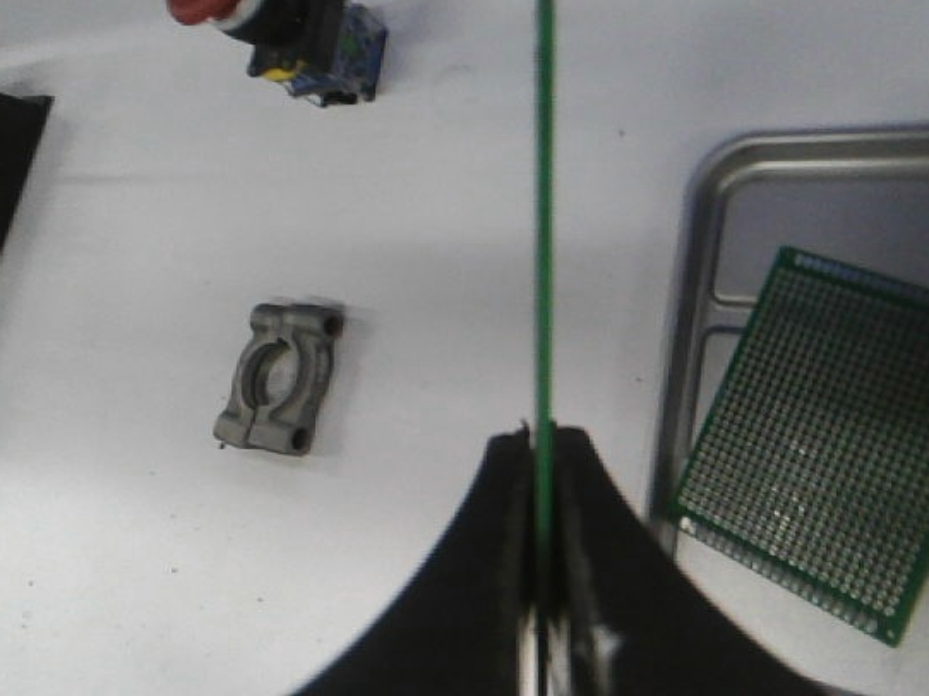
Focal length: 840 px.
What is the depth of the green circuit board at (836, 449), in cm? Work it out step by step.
Physical span ≈ 7.9 cm
Opposite edges: (781, 584), (905, 283)
Apparent span = √((905 − 781)² + (584 − 283)²) = 326 px
Depth = focal length × physical span ÷ apparent span = 840 × 7.9 ÷ 326 = 20.4 cm
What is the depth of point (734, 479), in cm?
21.5
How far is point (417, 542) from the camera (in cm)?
26.3
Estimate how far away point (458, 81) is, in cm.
31.1
